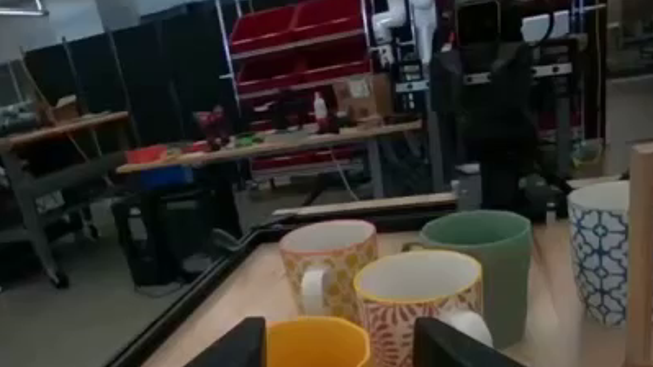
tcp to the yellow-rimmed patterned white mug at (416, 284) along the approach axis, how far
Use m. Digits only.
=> 0.237
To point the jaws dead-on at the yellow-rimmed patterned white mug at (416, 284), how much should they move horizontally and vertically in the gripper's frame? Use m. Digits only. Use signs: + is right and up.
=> [0.067, -0.088]
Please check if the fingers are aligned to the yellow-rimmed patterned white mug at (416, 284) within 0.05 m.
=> no
